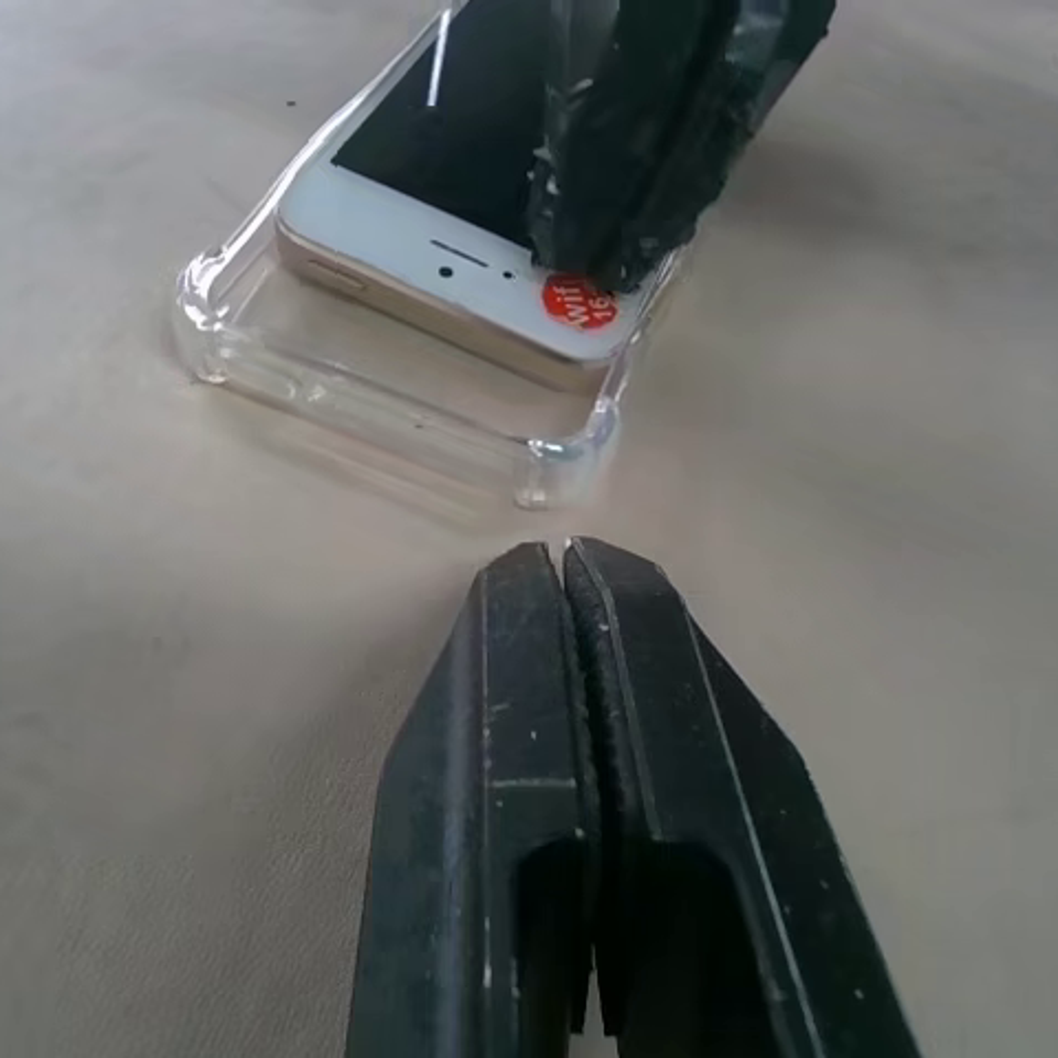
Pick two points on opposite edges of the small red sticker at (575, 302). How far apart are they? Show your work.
Real size ≈ 1.0 cm
Opposite edges: (543, 290), (613, 318)
Apparent size = √((613 − 543)² + (318 − 290)²) = 75 px
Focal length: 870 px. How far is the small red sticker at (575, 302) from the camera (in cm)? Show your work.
Depth = focal length × real size / apparent size = 870 × 1.0 / 75 = 11.6 cm
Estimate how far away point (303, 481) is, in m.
0.12
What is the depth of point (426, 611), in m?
0.11
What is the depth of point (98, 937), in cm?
8.0
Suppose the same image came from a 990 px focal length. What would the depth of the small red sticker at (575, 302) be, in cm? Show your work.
Depth = focal length × real size / apparent size = 990 × 1.0 / 75 = 13.2 cm
